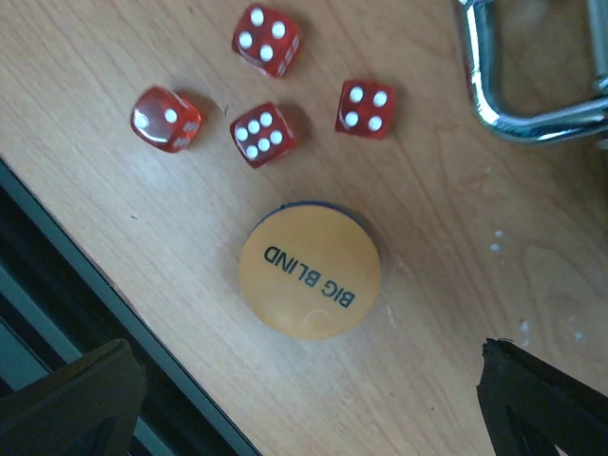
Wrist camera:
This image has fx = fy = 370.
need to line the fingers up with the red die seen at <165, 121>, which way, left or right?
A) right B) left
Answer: B
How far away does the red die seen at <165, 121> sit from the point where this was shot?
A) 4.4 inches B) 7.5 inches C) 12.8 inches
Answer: A
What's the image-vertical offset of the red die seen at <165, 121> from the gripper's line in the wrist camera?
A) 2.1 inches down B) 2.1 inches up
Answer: B
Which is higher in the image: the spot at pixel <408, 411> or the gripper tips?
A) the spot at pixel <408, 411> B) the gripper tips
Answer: B
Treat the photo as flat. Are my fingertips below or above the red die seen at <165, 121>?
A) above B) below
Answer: B
